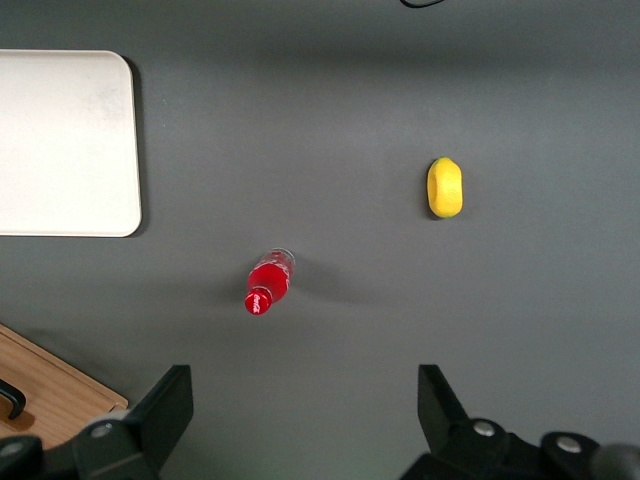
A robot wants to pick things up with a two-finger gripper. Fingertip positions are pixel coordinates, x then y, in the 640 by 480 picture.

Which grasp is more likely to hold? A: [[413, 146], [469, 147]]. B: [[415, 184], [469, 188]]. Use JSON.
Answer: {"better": "B", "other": "misses"}

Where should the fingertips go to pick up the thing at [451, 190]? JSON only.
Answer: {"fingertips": [[421, 188], [463, 185]]}

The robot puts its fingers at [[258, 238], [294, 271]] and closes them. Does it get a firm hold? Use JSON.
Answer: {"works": false, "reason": "misses"}

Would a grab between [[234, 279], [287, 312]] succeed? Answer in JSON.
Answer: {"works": true}

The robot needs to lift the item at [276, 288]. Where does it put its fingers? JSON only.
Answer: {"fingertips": [[232, 289], [290, 292]]}

